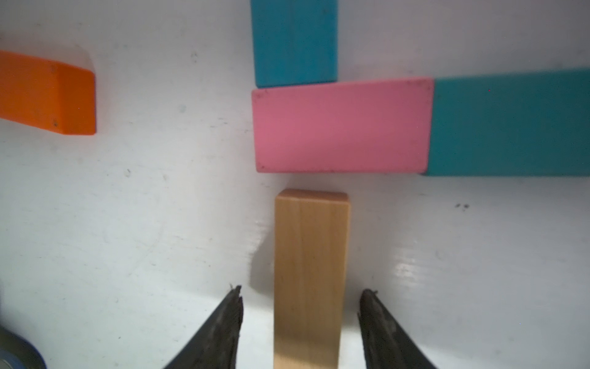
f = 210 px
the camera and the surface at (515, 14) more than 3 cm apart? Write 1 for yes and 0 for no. 1
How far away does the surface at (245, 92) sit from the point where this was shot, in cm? approx. 8.7 cm
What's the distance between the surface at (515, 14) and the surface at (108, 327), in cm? approx. 23.8 cm
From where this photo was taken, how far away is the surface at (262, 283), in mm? approx. 105 mm
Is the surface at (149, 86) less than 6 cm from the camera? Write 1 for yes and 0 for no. 0
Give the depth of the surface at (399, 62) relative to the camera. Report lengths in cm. approx. 7.6 cm
